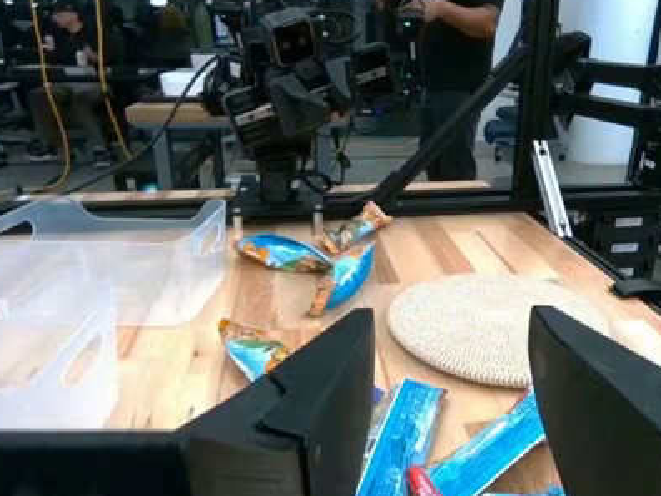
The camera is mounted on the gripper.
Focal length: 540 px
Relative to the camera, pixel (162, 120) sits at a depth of 1980 mm.
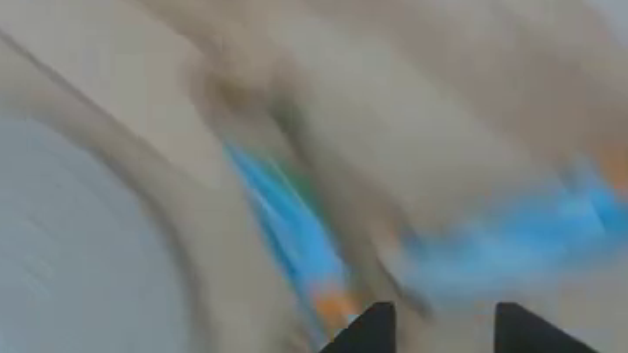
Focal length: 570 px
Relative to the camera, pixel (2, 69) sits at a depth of 263 mm.
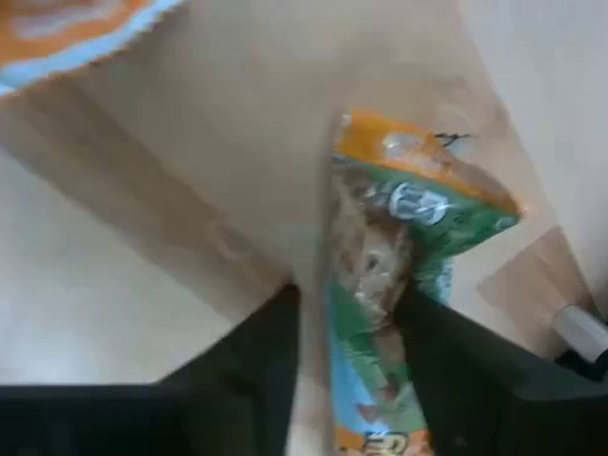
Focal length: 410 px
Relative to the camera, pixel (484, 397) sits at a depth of 63 mm.
